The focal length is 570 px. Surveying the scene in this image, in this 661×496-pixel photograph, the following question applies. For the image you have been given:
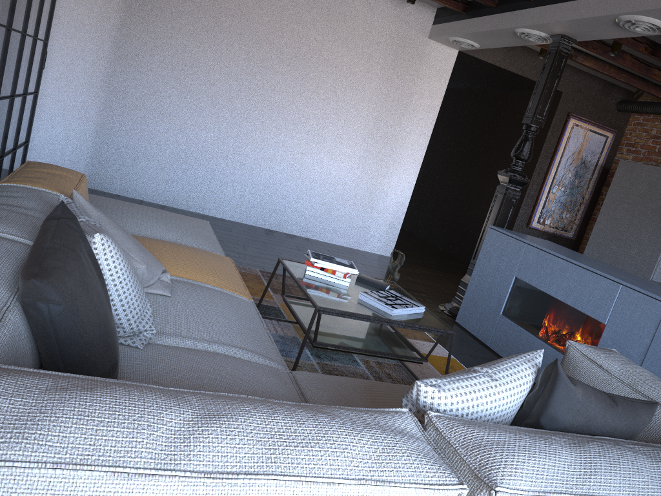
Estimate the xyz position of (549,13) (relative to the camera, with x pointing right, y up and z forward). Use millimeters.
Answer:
(1658, 1804, 4345)

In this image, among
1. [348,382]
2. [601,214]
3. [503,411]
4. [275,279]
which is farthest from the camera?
[601,214]

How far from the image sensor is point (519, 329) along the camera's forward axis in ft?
13.0

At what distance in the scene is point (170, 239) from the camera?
3.12 m

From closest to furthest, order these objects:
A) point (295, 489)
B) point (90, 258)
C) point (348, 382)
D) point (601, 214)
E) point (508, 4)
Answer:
point (295, 489)
point (90, 258)
point (348, 382)
point (508, 4)
point (601, 214)

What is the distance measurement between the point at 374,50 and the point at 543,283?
10.9ft

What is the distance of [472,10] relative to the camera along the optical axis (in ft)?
17.7

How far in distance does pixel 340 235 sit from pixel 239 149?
1.48 meters

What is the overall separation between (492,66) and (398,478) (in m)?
6.43

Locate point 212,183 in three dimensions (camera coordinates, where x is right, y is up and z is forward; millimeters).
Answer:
(-1206, 702, 5859)

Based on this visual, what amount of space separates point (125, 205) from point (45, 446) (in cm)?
279

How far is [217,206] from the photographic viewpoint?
5942mm

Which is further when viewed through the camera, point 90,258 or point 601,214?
point 601,214

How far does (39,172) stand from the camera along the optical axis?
2.43 m

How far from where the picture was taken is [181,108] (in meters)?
5.57

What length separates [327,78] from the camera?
5923 millimetres

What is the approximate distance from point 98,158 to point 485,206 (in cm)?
490

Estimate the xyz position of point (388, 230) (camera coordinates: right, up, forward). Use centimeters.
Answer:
(68, 25, 663)

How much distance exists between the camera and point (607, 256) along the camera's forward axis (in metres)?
6.25

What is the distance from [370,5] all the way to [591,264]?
3595 millimetres

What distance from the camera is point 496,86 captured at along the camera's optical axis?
781 centimetres

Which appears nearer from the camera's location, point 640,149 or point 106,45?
point 106,45
